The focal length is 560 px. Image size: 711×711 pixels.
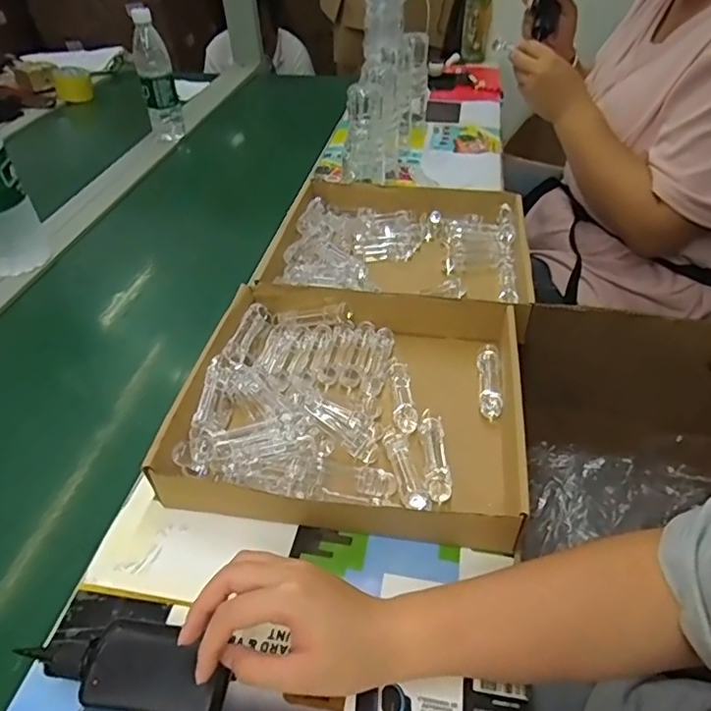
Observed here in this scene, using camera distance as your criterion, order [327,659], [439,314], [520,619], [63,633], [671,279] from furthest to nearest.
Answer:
1. [671,279]
2. [439,314]
3. [63,633]
4. [520,619]
5. [327,659]

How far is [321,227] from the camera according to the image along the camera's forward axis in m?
0.765

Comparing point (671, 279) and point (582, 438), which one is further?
point (582, 438)

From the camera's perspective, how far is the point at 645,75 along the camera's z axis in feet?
2.678

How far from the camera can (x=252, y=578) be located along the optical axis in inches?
13.85

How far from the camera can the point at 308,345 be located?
62.5cm

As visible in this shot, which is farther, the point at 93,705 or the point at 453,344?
the point at 453,344

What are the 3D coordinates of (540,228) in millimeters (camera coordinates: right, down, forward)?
(327, -225, 984)

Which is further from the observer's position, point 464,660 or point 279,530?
point 279,530

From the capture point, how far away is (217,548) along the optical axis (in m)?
0.453

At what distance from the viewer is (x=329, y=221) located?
81.1cm

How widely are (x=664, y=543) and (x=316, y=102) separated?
1.559 m

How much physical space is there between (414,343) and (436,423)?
13.7 cm

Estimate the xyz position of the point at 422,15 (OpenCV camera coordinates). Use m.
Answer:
(0.223, -1.127, 1.841)

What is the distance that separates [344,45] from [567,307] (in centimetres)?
167.5

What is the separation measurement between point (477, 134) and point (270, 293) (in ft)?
2.313

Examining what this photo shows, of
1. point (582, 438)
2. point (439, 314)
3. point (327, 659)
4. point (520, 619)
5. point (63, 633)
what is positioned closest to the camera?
point (327, 659)

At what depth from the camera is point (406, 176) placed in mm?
1005

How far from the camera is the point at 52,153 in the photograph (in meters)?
1.364

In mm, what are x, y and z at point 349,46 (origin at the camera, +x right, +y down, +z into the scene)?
(-24, -1151, 2071)

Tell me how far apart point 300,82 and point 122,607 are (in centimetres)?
157.6

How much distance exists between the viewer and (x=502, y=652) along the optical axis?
360 mm

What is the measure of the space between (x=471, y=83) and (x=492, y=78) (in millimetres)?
54
